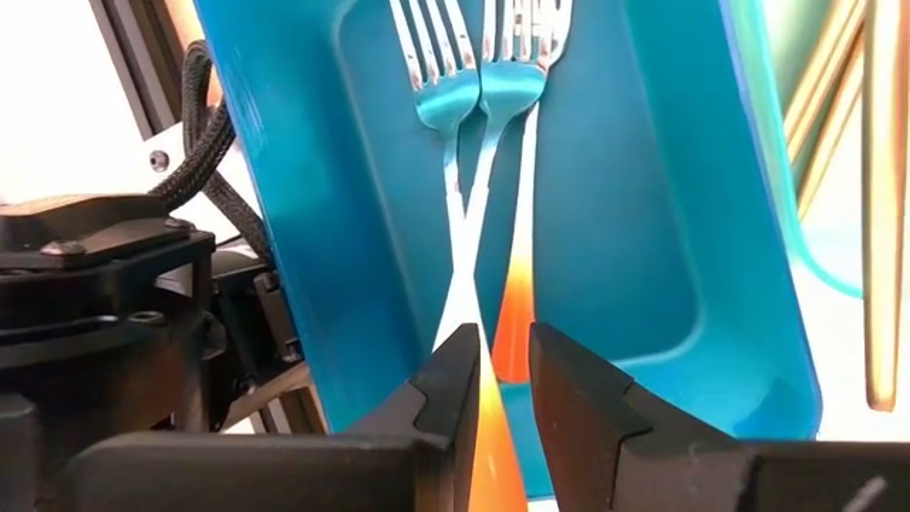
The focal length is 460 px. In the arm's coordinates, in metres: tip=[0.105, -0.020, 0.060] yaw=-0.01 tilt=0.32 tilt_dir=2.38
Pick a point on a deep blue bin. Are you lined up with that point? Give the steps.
Deep blue bin: pixel (668, 243)
Going straight down, the gripper lands at: (530, 284)
Offset right in the picture ≈ 0.050 m
Offset up in the picture ≈ 0.016 m
Picture right, in the arm's axes = (cos(yaw), sin(yaw)) = (cos(-0.01), sin(-0.01)) = (1.000, -0.010)
Picture up, in the arm's axes = (-sin(yaw), cos(yaw)) = (0.010, 1.000)
Move = offset right × picture right + offset up × picture up = 0.050 × (1.000, -0.010) + 0.016 × (0.010, 1.000) = (0.050, 0.015) m
Goal = tip + move = (0.105, -0.020) + (0.050, 0.015) = (0.155, -0.005) m
Distance to move = √(0.050² + 0.015²) = 0.052 m
Lined up (within 0.02 m)? 0.052 ≥ 0.02, so no
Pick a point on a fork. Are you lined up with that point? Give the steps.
Fork: pixel (508, 307)
Going straight down, the gripper lands at: (530, 284)
Offset right in the picture ≈ -0.009 m
Offset up in the picture ≈ -0.009 m
Picture right, in the arm's axes = (cos(yaw), sin(yaw)) = (cos(-0.01), sin(-0.01)) = (1.000, -0.010)
Picture up, in the arm's axes = (-sin(yaw), cos(yaw)) = (0.010, 1.000)
Move = offset right × picture right + offset up × picture up = -0.009 × (1.000, -0.010) + (-0.009) × (0.010, 1.000) = (-0.009, -0.009) m
Goal = tip + move = (0.105, -0.020) + (-0.009, -0.009) = (0.096, -0.029) m
Distance to move = √((-0.009)² + (-0.009)²) = 0.013 m
Lined up (within 0.02 m)? 0.013 < 0.02, so yes
